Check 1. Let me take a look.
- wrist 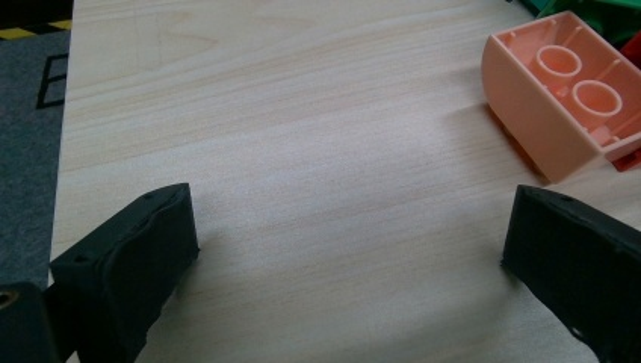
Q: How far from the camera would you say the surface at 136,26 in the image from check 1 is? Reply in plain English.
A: 0.143 m.
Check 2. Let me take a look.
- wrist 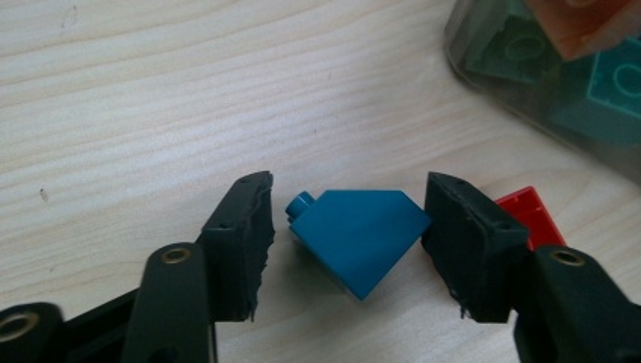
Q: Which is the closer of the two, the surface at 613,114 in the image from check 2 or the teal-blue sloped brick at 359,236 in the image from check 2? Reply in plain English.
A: That would be the teal-blue sloped brick at 359,236 in the image from check 2.
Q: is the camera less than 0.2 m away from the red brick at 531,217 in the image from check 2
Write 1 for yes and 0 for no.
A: 1
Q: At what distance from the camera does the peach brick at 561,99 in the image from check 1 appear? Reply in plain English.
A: Maybe 0.097 m.
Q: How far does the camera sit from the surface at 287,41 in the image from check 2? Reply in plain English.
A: About 0.149 m.
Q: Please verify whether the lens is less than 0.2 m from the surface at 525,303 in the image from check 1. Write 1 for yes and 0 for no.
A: 1
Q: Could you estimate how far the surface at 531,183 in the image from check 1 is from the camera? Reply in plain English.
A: 0.107 m, roughly.
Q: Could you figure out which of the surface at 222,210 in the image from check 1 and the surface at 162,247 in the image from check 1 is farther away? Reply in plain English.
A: The surface at 222,210 in the image from check 1 is more distant.
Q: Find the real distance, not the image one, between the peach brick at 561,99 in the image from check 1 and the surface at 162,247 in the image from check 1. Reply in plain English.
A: roughly 0.116 m
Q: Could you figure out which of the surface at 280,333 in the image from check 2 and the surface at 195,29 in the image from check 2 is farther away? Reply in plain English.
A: Farther: the surface at 195,29 in the image from check 2
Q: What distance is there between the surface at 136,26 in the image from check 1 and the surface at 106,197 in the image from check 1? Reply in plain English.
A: The distance is about 0.083 m.
